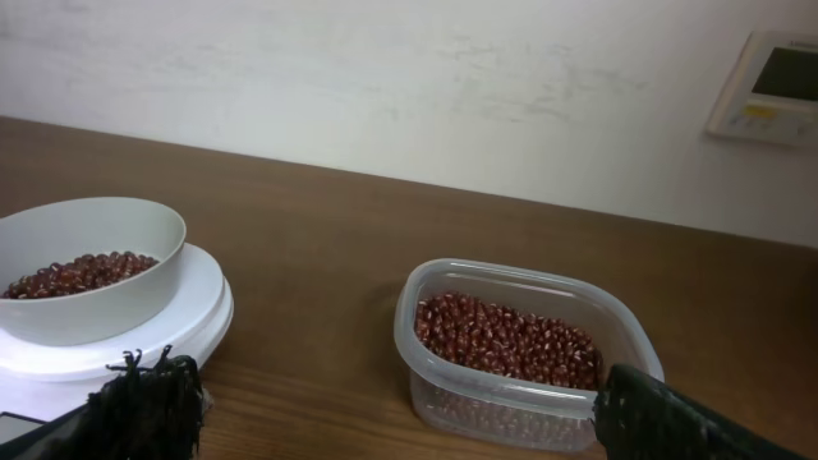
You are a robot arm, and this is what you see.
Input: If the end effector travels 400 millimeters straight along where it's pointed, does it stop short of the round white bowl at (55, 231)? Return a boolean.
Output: False
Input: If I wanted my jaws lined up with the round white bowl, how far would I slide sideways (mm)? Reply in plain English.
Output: Maybe 250 millimeters to the left.
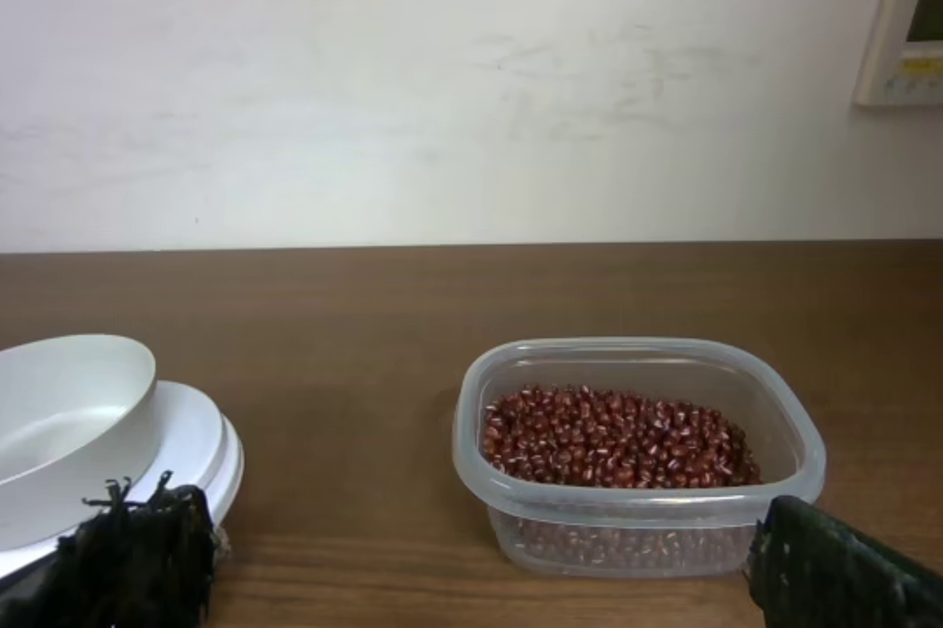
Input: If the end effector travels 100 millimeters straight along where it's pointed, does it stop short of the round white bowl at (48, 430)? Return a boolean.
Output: True
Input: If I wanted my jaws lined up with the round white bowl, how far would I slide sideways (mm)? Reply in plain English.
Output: Maybe 245 millimeters to the left.
